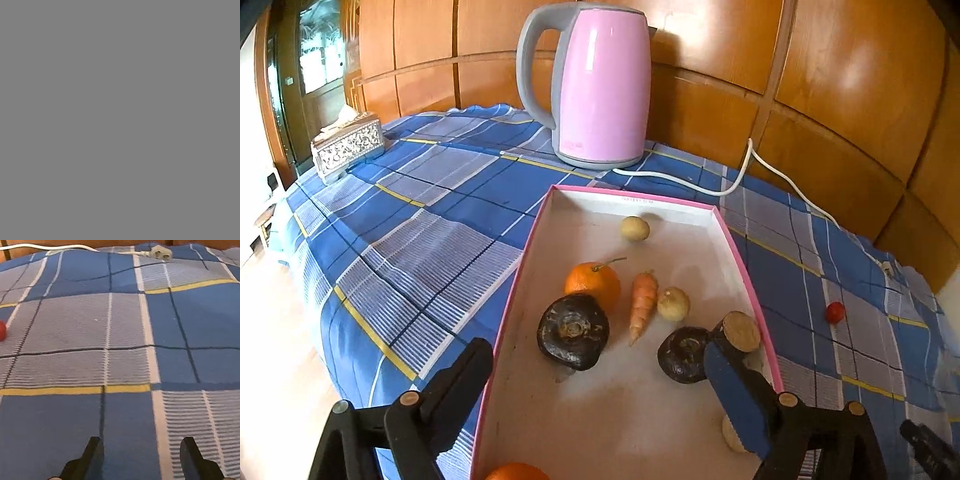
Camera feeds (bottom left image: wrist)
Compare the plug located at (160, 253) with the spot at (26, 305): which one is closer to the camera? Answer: The spot at (26, 305)
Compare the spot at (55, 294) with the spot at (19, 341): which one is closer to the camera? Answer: The spot at (19, 341)
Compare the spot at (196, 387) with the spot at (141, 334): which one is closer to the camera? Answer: The spot at (196, 387)
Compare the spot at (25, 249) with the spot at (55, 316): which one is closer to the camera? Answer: The spot at (55, 316)
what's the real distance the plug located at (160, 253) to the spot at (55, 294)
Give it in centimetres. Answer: 18.3cm
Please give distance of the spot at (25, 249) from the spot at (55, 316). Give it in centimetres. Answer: 30.5cm
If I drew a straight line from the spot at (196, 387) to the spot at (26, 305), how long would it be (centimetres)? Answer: 23.9cm
